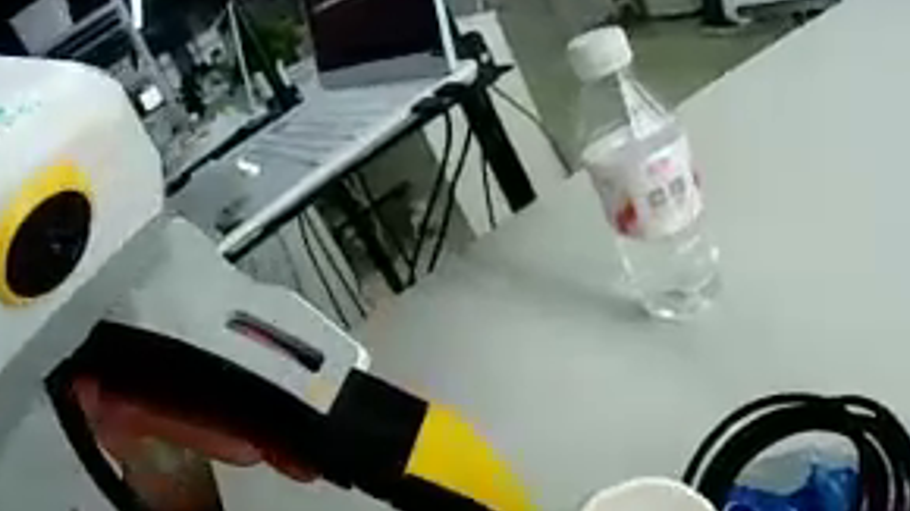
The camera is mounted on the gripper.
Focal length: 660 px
measured depth of the bottle (centimeters)	33.7
the bottle width (real) (centimeters)	5.4
